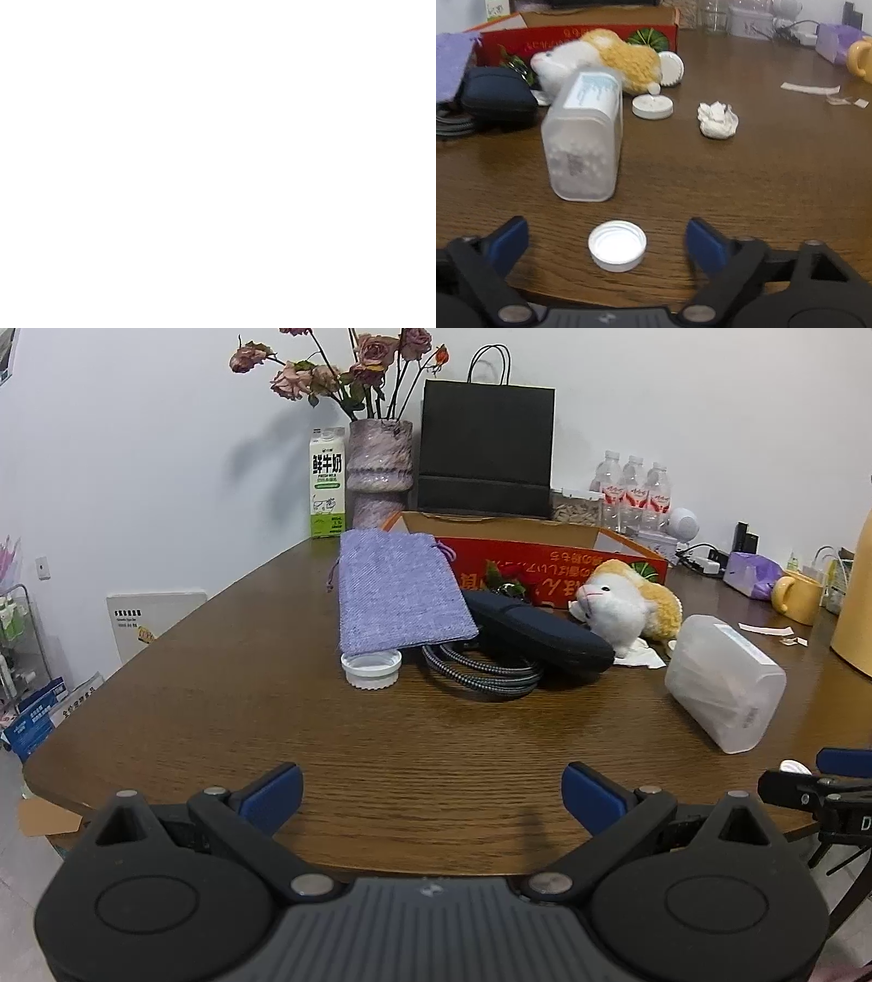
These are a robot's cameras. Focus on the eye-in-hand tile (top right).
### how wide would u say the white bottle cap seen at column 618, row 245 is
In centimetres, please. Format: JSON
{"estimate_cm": 3.1}

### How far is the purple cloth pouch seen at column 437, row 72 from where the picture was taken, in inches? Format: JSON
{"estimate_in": 13.4}

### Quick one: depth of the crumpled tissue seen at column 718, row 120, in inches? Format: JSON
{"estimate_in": 10.2}

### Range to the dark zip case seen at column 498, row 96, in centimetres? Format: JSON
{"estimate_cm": 27.3}

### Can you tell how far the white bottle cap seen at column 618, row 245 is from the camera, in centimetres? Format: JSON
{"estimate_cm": 15.8}

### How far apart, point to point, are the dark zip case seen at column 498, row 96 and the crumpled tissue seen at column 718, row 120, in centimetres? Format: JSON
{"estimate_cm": 19.7}

